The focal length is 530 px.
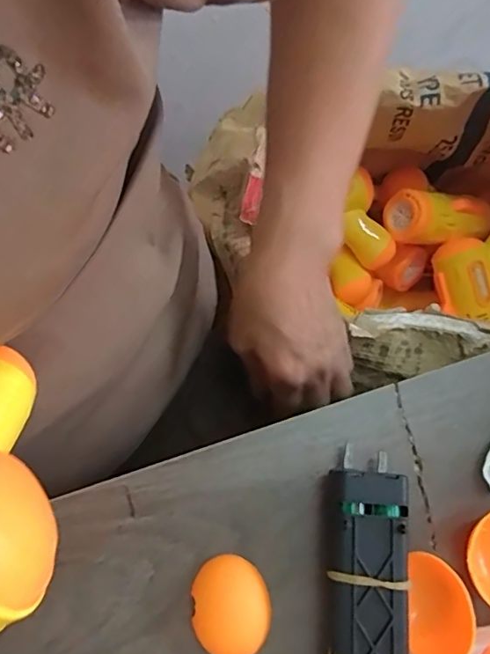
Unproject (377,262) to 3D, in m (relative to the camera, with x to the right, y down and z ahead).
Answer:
(0.148, -0.071, 0.610)

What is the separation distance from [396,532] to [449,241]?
0.45 m

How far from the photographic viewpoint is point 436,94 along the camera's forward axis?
19.48 inches

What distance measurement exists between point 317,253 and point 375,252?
0.32 metres

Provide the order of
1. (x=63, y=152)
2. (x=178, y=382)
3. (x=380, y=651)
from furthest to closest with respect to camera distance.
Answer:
(x=178, y=382) > (x=380, y=651) > (x=63, y=152)

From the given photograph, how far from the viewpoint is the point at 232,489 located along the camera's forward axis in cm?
25.0

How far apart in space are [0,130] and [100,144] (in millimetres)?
31

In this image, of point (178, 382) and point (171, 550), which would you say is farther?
point (178, 382)

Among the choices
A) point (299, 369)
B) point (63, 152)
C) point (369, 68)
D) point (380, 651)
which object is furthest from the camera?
point (299, 369)

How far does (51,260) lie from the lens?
6.92 inches

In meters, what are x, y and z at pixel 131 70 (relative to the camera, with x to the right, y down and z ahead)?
(-0.033, -0.075, 0.159)

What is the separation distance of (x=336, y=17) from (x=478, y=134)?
34.3 cm

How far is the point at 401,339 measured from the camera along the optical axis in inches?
14.69

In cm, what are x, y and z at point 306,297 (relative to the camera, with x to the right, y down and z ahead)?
(3.6, -1.7, 31.8)

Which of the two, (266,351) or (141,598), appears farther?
(266,351)

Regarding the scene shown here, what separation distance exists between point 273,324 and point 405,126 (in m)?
0.30

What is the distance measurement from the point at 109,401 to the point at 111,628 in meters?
0.11

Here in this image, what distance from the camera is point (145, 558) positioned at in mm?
238

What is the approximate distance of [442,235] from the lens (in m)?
0.62

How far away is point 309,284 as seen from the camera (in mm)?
316

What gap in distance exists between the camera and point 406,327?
37.2 cm

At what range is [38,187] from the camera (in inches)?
6.43

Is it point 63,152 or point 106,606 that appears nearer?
point 63,152
